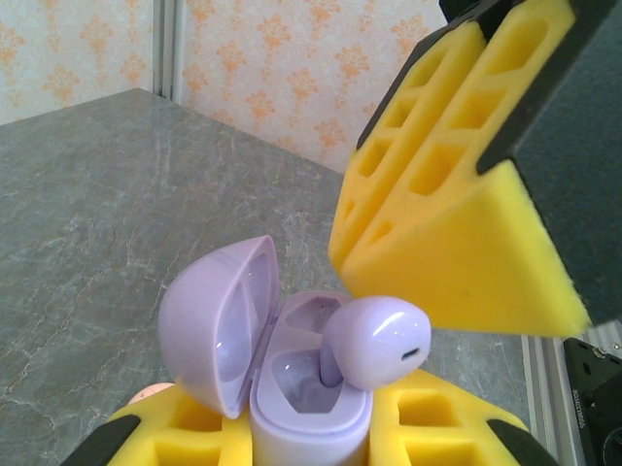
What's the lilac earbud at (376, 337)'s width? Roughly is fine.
18 mm.

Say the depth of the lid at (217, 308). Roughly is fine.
58 mm.

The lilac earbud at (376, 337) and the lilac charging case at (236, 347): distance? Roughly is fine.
26 mm.

